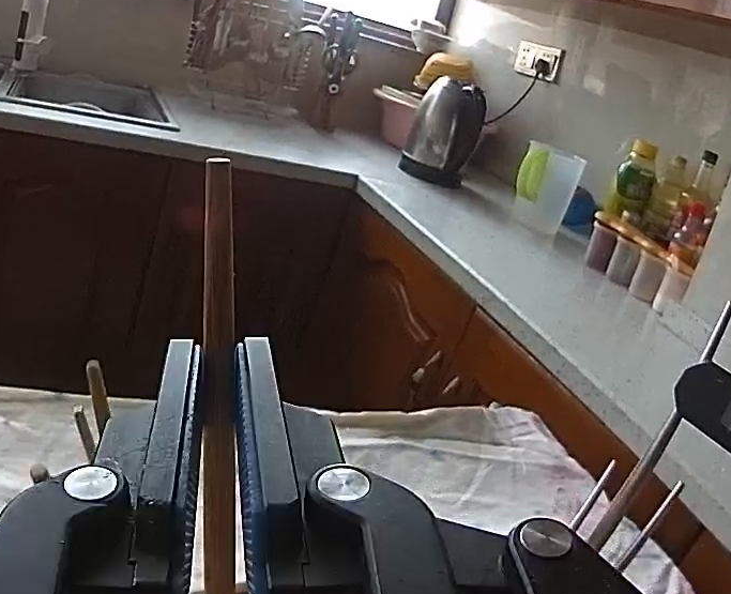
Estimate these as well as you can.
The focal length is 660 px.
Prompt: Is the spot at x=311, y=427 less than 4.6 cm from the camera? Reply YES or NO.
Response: NO

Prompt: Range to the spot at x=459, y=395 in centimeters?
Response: 92.8

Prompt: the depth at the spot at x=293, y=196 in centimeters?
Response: 122.5

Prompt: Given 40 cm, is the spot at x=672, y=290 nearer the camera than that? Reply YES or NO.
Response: NO

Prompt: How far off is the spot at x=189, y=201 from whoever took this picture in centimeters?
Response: 115.8

